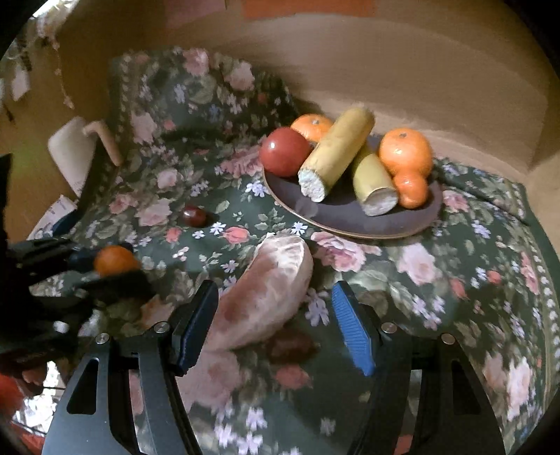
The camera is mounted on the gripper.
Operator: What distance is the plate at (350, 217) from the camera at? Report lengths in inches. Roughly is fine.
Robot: 7 in
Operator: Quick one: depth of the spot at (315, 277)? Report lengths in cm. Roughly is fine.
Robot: 16 cm
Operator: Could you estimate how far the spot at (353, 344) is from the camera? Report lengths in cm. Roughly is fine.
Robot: 8 cm
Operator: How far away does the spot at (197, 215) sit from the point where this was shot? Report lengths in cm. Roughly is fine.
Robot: 19 cm
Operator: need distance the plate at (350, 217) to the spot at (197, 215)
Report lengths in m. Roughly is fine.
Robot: 0.14 m
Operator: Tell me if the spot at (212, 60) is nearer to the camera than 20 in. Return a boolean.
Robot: True
